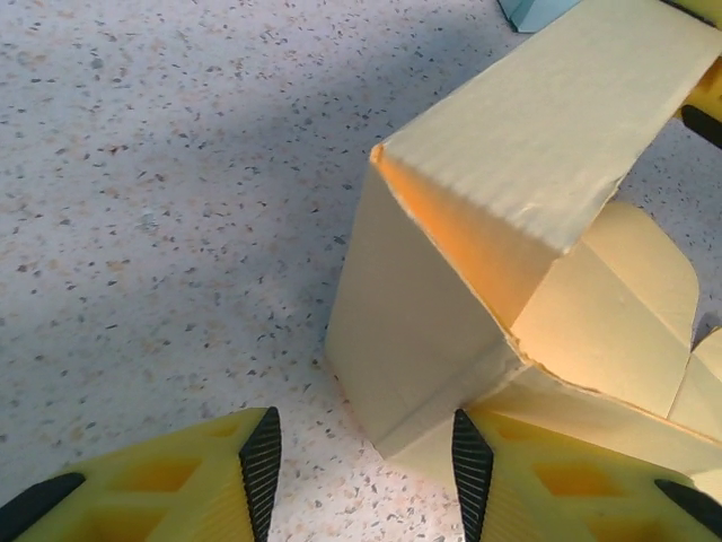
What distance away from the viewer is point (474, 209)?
0.076 meters

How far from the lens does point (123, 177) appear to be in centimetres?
16.1

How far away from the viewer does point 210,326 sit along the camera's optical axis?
155mm

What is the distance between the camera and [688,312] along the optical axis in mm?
245

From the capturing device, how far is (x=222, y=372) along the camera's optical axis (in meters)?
0.151

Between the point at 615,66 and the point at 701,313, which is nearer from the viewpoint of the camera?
the point at 615,66

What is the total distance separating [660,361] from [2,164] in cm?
30.2

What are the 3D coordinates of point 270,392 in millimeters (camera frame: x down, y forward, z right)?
(43, 155, -32)

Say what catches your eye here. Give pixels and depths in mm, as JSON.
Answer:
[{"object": "box", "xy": [417, 339], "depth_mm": 99}]

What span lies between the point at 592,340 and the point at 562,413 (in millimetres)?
151

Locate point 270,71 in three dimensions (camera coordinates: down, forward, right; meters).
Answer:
(-0.090, 0.199, -0.041)

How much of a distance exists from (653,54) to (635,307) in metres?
0.164

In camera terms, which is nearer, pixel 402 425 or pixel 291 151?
pixel 402 425

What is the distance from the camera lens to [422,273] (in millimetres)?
87

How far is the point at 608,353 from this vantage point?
0.219 metres

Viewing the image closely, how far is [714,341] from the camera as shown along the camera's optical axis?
0.794 feet

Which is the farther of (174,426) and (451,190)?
(174,426)

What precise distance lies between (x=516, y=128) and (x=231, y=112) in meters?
0.136
